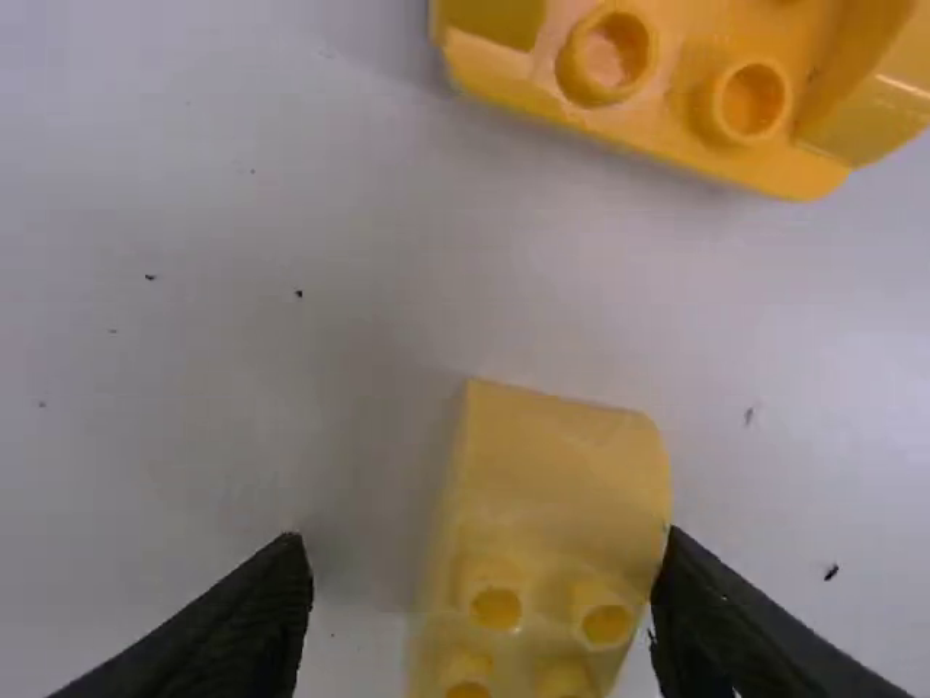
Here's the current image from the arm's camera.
> If the end effector wanted to touch the small yellow studded plastic block at 551,493, how should it shift along each of its own axes? Use cm. Round it. Don't use digits.
Right by one centimetre / up by two centimetres / back by one centimetre.
